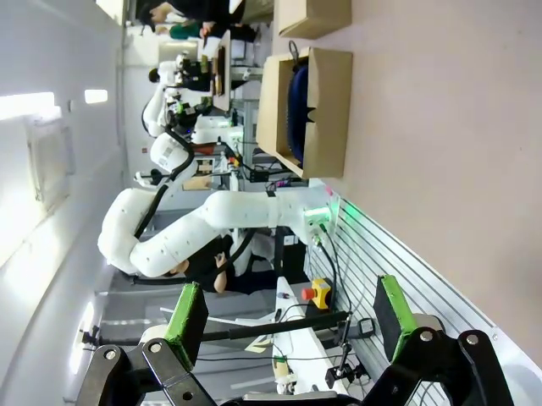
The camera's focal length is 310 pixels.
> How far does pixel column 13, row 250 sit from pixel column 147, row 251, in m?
Roughly 1.87 m.
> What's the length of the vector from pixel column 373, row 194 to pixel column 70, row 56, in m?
Somewhere around 3.90 m.
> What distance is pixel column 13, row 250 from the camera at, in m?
It's about 1.75 m away.
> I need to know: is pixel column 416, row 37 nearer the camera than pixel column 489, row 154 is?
no
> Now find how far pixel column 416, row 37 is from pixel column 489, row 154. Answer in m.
It comes to 0.19 m.
